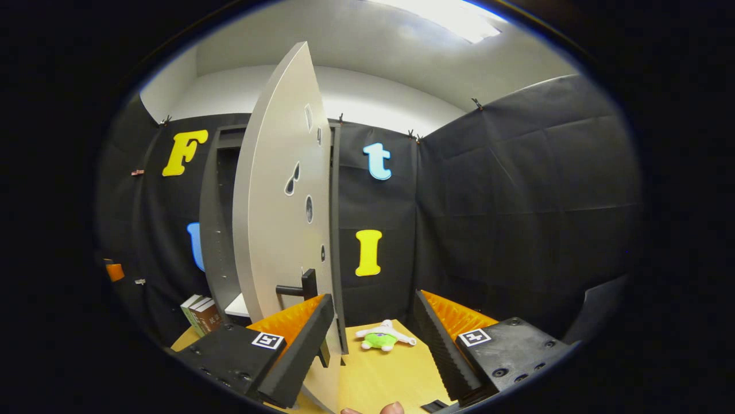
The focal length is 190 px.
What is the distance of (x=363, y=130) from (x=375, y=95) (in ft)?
1.677

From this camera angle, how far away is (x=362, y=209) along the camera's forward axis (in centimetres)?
104.6

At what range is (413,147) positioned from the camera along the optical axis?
1273 millimetres

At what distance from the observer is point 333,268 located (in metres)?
0.435

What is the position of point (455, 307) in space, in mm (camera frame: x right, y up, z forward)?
(59, -74, 100)

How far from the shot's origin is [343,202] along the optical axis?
0.991 metres

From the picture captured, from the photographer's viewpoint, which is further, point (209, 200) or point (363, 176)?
point (363, 176)

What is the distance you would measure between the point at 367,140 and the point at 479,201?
781mm

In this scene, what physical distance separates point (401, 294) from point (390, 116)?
4.966 ft

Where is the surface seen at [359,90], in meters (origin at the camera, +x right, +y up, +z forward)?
(-0.067, 1.068, 1.149)

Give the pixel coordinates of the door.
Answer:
[281, 230]

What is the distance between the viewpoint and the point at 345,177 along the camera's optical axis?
1004mm

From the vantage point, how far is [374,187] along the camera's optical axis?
3.603 feet

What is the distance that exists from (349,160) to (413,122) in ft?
2.778

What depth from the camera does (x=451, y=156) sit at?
964 mm

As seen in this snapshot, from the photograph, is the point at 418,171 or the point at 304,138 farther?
the point at 418,171

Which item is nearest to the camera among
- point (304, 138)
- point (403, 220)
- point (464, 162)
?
point (304, 138)

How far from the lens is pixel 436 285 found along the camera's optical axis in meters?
1.020
